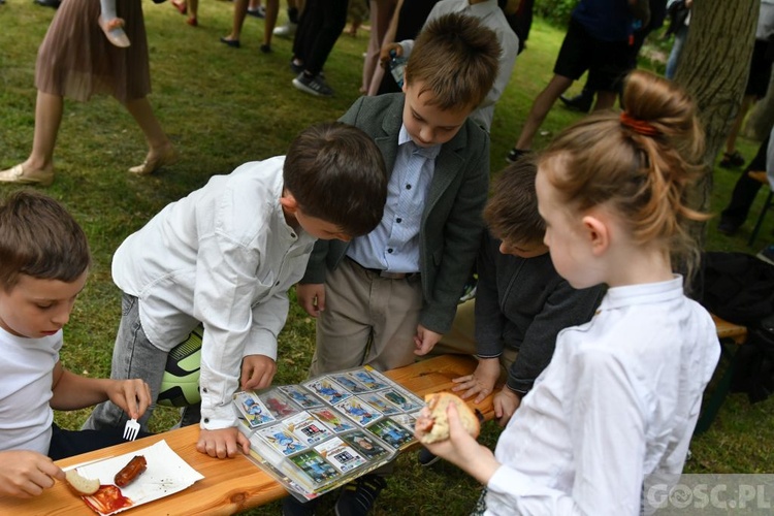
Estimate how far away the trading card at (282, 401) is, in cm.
223.4
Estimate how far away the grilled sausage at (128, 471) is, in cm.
176.1
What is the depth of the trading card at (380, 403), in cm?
238.5
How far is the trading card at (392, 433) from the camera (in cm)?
222.8
